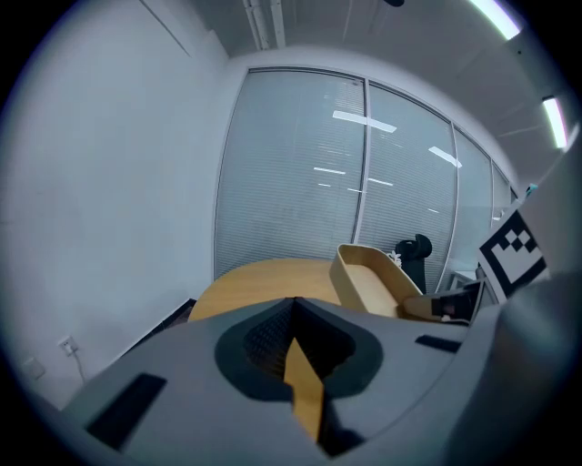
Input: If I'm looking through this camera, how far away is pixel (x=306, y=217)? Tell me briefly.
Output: The distance between the lens and pixel (x=306, y=217) is 0.947 m.
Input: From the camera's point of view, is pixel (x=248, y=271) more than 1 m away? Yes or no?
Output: No.
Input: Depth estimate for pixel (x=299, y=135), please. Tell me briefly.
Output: The distance from the camera to pixel (x=299, y=135) is 0.856 m.
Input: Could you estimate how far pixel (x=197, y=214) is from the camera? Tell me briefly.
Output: By my estimate, pixel (x=197, y=214) is 0.895 m from the camera.
